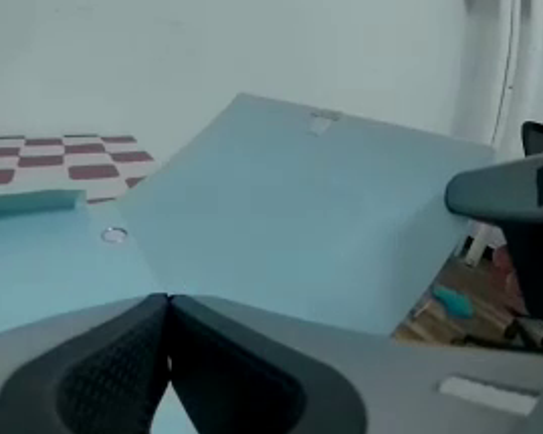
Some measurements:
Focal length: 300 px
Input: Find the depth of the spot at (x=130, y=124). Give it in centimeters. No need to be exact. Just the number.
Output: 69
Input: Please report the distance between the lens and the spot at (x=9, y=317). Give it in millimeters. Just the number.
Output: 174
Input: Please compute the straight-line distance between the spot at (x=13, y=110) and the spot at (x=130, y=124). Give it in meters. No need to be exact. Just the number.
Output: 0.29
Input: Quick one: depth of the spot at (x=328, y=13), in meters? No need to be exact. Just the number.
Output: 0.95
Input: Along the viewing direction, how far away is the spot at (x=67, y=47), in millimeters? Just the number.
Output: 501
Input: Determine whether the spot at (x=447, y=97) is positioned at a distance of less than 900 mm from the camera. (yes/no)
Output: No
